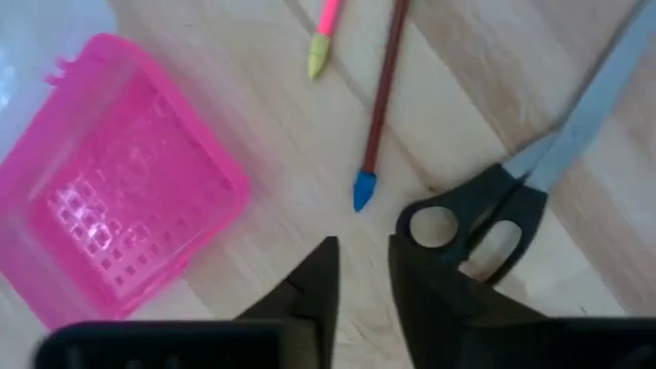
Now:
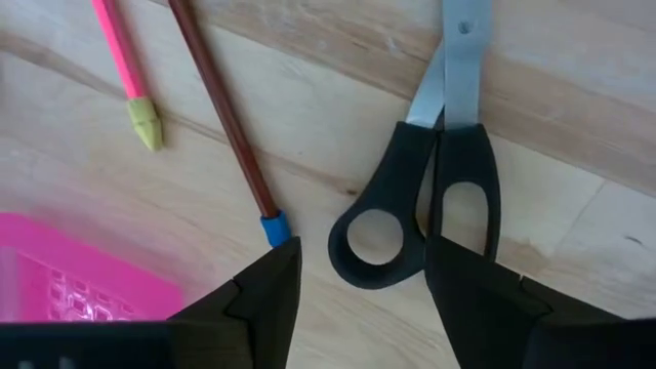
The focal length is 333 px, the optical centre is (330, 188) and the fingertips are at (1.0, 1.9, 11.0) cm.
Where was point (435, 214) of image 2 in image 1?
[479, 235]
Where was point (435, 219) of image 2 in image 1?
[477, 238]
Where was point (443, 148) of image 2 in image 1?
[514, 195]
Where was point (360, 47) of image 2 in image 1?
[501, 101]
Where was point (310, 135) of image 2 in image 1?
[428, 135]
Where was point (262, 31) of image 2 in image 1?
[445, 49]
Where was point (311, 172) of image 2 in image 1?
[412, 160]
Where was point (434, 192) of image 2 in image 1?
[488, 220]
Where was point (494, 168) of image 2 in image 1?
[537, 225]
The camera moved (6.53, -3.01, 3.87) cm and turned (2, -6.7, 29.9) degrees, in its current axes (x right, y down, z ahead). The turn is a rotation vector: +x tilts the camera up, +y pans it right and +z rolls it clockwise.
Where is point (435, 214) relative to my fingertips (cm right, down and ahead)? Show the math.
Same point in image 1: (479, 235)
Lens distortion: small
Corrected for the turn = (479, 235) rotated by (-2, 6.7, -29.9) degrees = (534, 153)
Parallax in x = 534 - 435 = 99 px
Pixels from centre = 534 - 330 = 204 px
Depth = (focal length * move right - pixels from centre * move ahead) / parallax = (333 * 6.53 - 204 * 3.87) / 99 = (2174.49 - 789.48) / 99 = 1385.01 / 99 = 14.0 cm
Right of the camera = (x - centre x) * depth / focal length = (435 - 330) * 14.0 / 333 = 4.4 cm
Down from the camera = (y - centre y) * depth / focal length = (214 - 188) * 14.0 / 333 = 1.1 cm
From the fingertips = (right, down, depth) - fingertips = (4.4, 1.1, 14.0) - (1.0, 1.9, 11.0) = (3.4, -0.8, 3.0) cm
Would the fingertips close on that exact spot? no
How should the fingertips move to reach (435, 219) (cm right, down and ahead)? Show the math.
Same point in image 1: (477, 238)
Lens distortion: small
Corrected for the turn = (477, 238) rotated by (-2, 6.7, -29.9) degrees = (534, 157)
Parallax in x = 534 - 435 = 99 px
Pixels from centre = 534 - 330 = 204 px
Depth = (focal length * move right - pixels from centre * move ahead) / parallax = (333 * 6.53 - 204 * 3.87) / 99 = (2174.49 - 789.48) / 99 = 1385.01 / 99 = 14.0 cm
Right of the camera = (x - centre x) * depth / focal length = (435 - 330) * 14.0 / 333 = 4.4 cm
Down from the camera = (y - centre y) * depth / focal length = (219 - 188) * 14.0 / 333 = 1.3 cm
From the fingertips = (right, down, depth) - fingertips = (4.4, 1.3, 14.0) - (1.0, 1.9, 11.0) = (3.4, -0.6, 3.0) cm
Would the fingertips close on that exact spot? no
